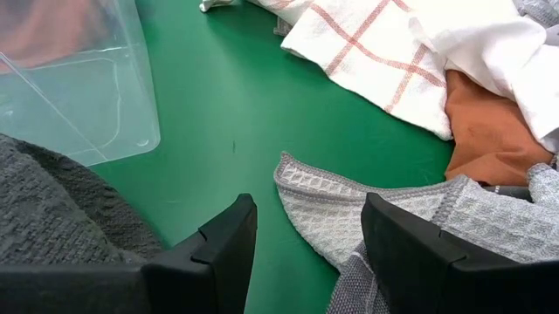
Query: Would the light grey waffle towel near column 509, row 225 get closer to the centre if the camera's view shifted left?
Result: no
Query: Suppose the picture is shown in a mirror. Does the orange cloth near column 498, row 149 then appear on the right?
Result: no
